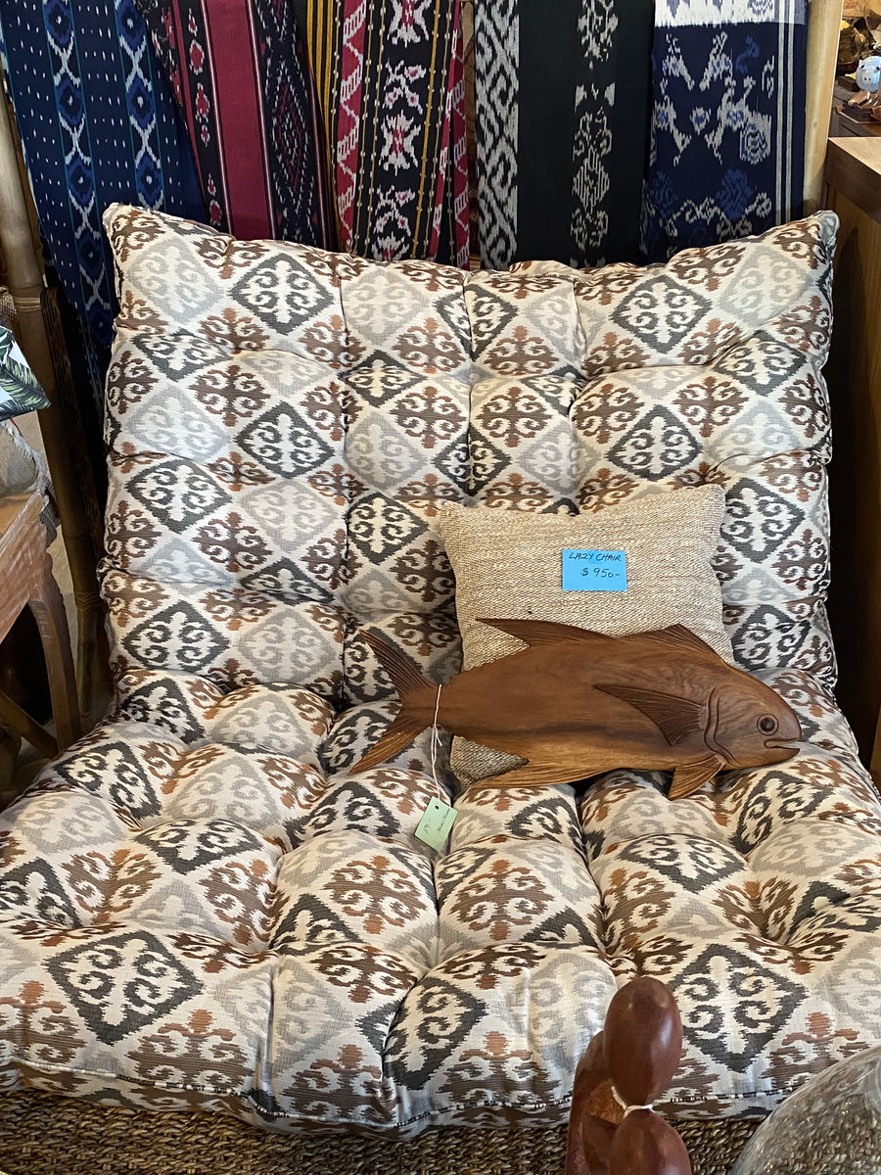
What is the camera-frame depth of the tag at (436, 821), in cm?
166.5
